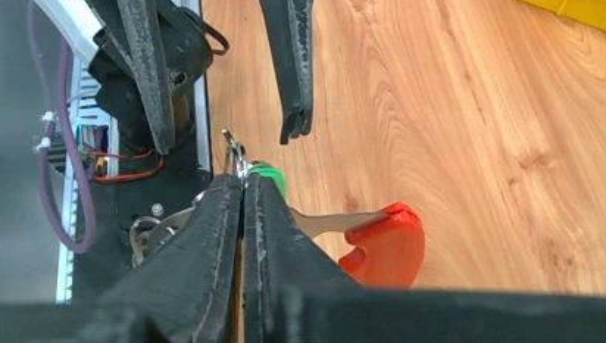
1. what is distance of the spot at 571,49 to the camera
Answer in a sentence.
It's 63.8 cm away.
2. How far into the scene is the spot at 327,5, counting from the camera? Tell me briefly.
Somewhere near 65.6 cm.
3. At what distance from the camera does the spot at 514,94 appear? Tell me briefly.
Close to 61.0 cm.
